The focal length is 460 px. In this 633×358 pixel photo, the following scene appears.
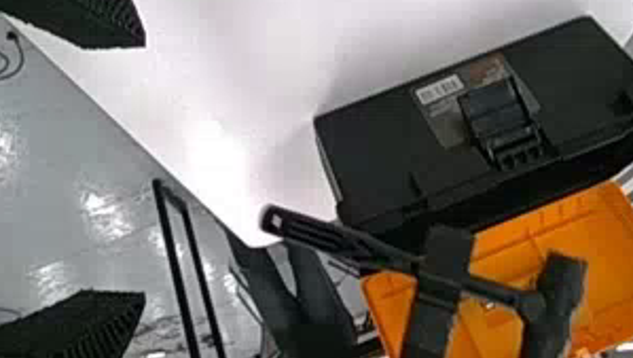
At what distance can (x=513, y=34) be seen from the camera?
0.490m

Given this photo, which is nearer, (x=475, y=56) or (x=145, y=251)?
(x=475, y=56)

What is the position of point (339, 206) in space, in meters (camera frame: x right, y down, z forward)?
(0.022, 0.026, 0.440)

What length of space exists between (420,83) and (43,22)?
0.405m

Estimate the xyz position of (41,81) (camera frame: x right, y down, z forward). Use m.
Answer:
(-0.769, -0.273, 1.258)

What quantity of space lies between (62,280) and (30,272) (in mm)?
221

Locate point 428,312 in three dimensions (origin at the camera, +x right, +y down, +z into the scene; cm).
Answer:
(5.8, 6.9, 23.9)

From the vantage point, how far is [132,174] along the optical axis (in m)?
1.821

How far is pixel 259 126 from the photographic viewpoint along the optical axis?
473mm

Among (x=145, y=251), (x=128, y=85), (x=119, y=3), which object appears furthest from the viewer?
(x=145, y=251)

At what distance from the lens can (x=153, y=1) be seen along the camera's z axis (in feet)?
0.984

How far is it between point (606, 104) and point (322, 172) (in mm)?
331

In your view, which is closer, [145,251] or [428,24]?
[428,24]

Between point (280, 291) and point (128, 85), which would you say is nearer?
point (128, 85)

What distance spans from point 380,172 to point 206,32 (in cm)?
20.7

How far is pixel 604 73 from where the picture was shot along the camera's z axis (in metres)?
0.465

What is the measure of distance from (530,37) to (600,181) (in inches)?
8.57

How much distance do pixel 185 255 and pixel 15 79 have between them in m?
1.567

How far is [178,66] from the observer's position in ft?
1.184

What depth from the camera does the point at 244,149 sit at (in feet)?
1.640

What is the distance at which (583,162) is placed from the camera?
0.594 meters

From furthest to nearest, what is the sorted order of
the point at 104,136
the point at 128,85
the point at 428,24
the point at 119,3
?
the point at 104,136, the point at 428,24, the point at 128,85, the point at 119,3

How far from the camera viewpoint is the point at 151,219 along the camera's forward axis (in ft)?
7.103
